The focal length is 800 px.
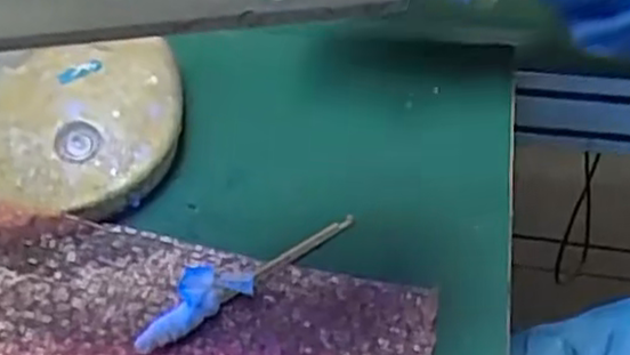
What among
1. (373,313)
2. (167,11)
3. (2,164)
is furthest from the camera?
(2,164)

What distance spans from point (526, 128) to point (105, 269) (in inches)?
13.23

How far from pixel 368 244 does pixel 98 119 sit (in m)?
0.187

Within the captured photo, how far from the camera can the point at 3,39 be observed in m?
0.237

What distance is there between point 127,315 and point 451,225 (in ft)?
0.651

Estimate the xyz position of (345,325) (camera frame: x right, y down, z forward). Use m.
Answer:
(0.017, 0.082, 0.438)

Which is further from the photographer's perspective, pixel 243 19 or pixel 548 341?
pixel 548 341

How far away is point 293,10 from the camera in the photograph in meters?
0.265

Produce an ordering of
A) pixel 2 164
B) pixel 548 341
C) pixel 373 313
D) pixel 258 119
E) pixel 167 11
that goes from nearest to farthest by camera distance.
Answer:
pixel 167 11 → pixel 373 313 → pixel 2 164 → pixel 258 119 → pixel 548 341

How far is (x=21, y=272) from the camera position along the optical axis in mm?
471

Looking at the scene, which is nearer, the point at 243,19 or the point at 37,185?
the point at 243,19

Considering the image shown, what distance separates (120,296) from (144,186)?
0.078m

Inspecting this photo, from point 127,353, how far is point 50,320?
0.053 m

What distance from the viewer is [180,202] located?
509mm

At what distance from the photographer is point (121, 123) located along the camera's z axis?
0.501 m

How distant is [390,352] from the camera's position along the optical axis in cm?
42.2

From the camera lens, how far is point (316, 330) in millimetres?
437

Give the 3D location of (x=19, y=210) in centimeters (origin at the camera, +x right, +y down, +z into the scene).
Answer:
(-17.7, 2.0, 47.6)

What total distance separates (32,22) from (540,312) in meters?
1.288

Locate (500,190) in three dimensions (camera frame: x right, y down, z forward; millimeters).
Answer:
(121, 8, 521)

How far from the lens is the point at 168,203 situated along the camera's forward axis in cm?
50.9

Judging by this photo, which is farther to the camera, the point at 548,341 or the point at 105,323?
the point at 548,341

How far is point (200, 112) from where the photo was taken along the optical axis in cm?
54.2
